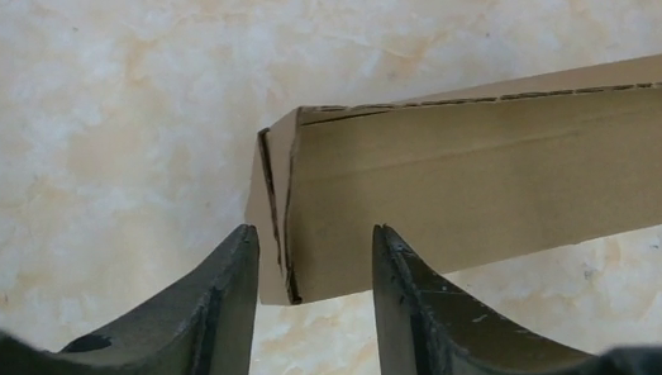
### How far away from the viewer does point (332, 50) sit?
It's 40.5 cm away.

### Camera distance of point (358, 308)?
Roughly 36.7 cm from the viewpoint.

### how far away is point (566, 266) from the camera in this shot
It's 39.4 cm away.

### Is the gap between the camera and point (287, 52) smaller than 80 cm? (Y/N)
Y.

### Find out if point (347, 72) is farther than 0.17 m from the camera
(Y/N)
Y.

